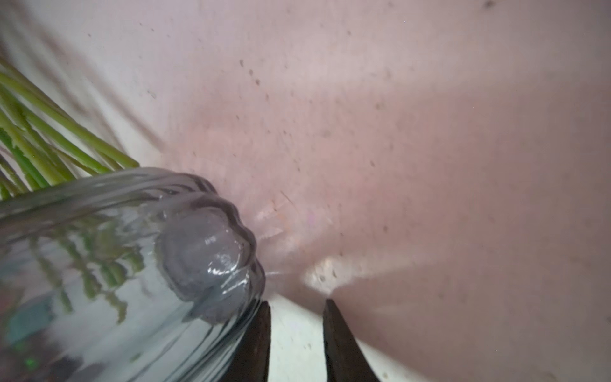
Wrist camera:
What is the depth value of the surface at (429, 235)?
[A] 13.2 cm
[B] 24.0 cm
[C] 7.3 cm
[C] 7.3 cm

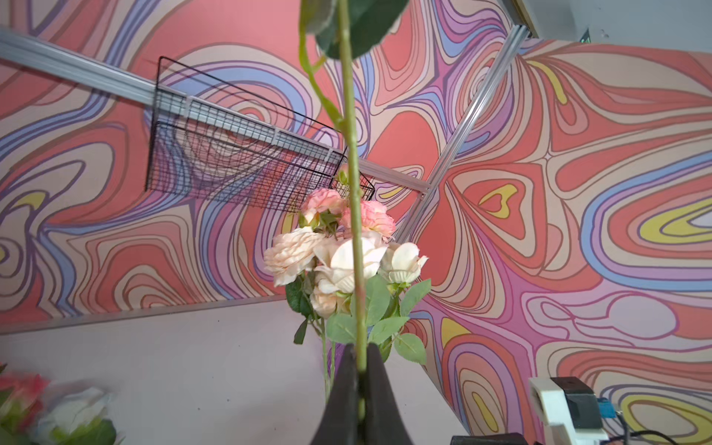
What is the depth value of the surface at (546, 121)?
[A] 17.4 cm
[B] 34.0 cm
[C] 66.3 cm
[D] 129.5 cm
[C] 66.3 cm

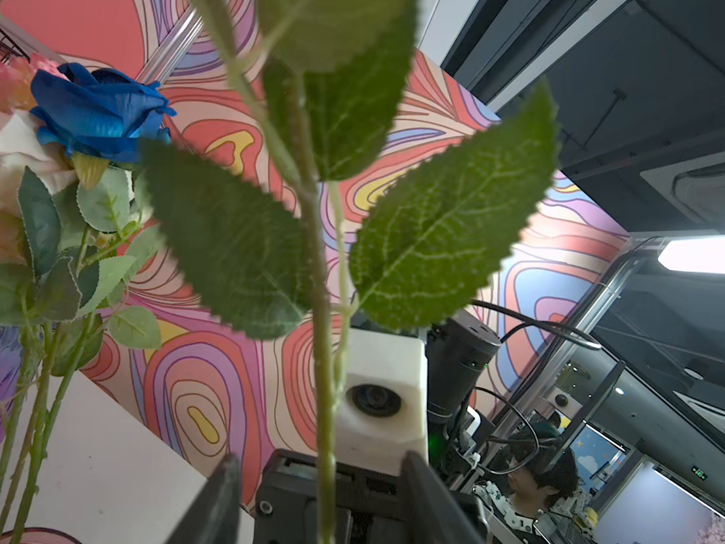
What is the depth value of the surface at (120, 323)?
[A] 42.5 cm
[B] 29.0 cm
[B] 29.0 cm

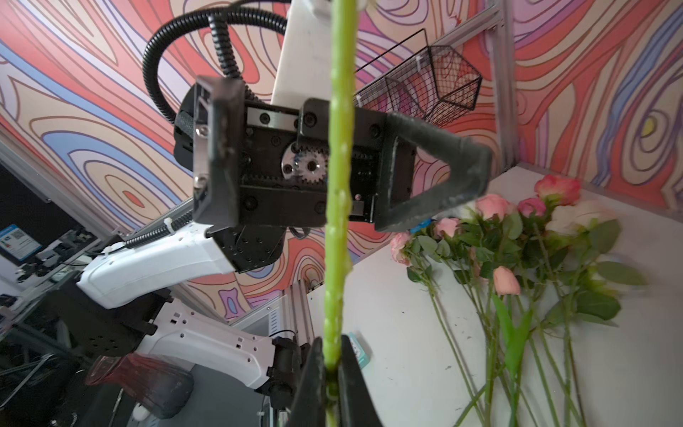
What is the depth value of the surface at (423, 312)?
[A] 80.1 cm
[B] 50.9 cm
[B] 50.9 cm

